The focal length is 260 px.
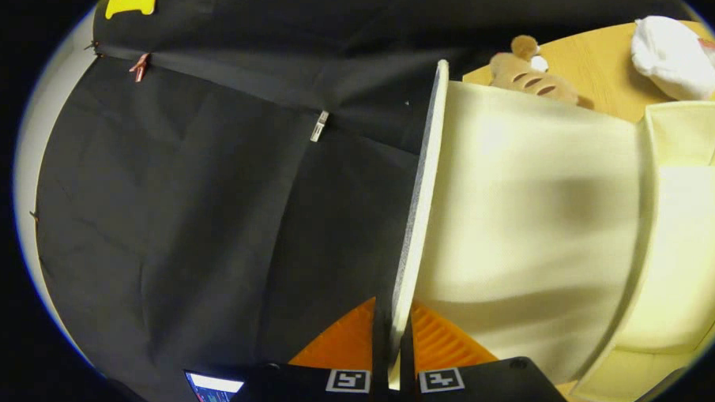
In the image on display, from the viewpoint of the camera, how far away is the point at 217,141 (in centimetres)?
65.0

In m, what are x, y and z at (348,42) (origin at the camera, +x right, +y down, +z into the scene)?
(-0.039, -0.456, 0.538)

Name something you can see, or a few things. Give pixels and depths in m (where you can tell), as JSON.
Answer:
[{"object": "white shoe", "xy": [676, 56]}, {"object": "small lit screen", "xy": [214, 392]}, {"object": "storage box", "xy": [696, 249]}, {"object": "brown plush toy", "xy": [530, 80], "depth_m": 0.314}, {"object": "wooden counter", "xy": [597, 72]}]

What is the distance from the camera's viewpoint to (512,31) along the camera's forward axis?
36.9cm

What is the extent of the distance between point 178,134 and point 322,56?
48.2cm

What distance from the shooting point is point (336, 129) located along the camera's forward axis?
81.1 cm

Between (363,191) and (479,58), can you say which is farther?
(363,191)

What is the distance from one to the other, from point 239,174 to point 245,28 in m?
0.466

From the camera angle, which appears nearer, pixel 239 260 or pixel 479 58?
pixel 479 58

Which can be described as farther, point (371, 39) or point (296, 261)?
point (296, 261)

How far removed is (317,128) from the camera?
0.783m

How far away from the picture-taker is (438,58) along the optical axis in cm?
54.6

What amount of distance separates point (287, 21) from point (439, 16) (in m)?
0.359

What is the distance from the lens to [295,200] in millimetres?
732

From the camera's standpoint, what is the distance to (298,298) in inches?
27.14

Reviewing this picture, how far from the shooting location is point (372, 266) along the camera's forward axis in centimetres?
79.8

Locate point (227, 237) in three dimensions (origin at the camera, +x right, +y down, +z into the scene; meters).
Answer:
(-0.354, 0.112, 0.636)

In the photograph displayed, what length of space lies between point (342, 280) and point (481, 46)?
32.66 inches
